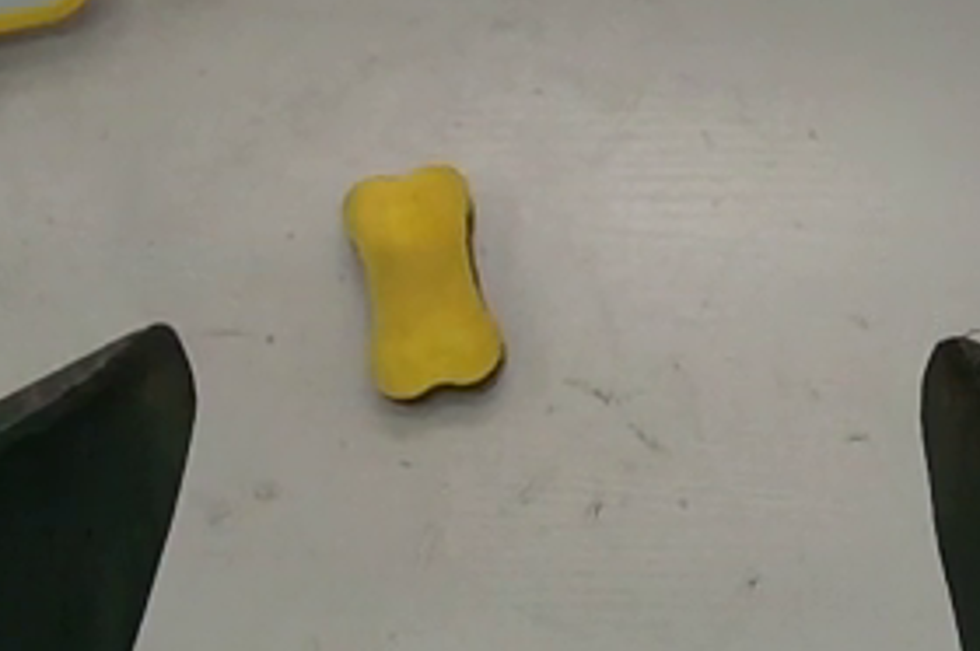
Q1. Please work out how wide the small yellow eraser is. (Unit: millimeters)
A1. roughly 33mm

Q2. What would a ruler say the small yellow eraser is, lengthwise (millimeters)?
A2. close to 67mm

